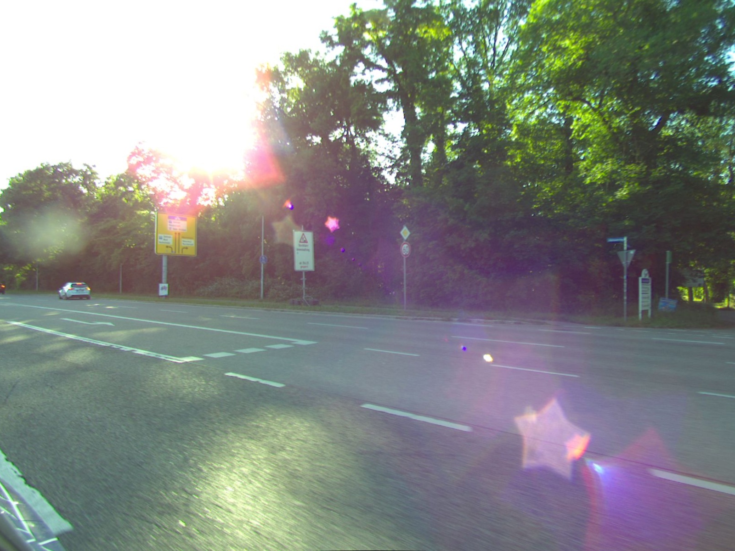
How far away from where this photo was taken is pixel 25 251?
6171cm

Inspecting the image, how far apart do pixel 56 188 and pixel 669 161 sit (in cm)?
6930

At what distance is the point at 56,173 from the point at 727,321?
7558 centimetres

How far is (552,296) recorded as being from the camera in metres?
20.9

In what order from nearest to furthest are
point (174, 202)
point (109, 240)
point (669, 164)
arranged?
1. point (669, 164)
2. point (109, 240)
3. point (174, 202)

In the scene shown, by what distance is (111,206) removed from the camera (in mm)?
52558

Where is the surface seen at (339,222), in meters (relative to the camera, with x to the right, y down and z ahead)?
(-1.86, -3.45, 30.69)

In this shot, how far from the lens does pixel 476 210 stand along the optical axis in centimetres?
2044

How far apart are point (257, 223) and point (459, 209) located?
19779mm

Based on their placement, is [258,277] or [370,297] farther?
[258,277]

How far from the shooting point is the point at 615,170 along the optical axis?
2402cm

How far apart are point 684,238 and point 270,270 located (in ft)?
92.2

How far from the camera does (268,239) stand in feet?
132

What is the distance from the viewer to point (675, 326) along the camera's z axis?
16.3 m

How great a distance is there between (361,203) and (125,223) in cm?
3056

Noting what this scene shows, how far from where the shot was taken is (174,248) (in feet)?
115

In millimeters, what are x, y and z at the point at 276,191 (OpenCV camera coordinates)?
(-6052, -5453, 30695)

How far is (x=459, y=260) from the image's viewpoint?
22069mm

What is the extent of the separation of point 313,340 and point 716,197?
20081mm

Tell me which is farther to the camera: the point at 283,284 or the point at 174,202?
the point at 174,202

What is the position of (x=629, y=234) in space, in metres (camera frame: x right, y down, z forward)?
(11.51, -1.73, 19.93)

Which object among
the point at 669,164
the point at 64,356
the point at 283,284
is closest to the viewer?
the point at 64,356

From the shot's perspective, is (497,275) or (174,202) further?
(174,202)
